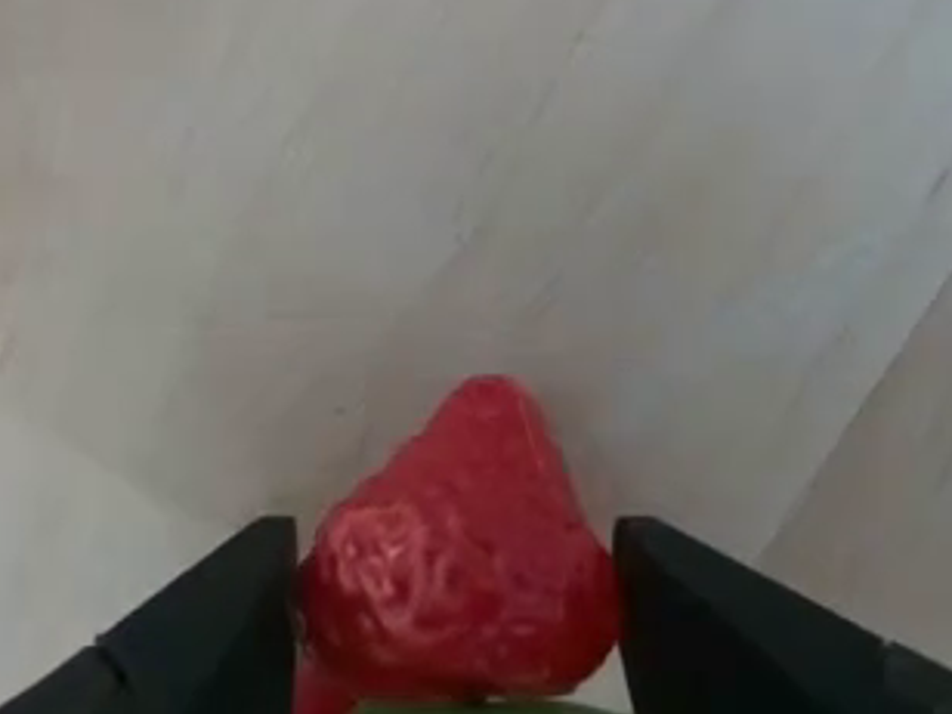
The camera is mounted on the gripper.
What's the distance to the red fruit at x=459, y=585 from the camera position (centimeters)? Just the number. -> 9.2
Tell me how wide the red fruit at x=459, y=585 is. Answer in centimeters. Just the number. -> 2.9
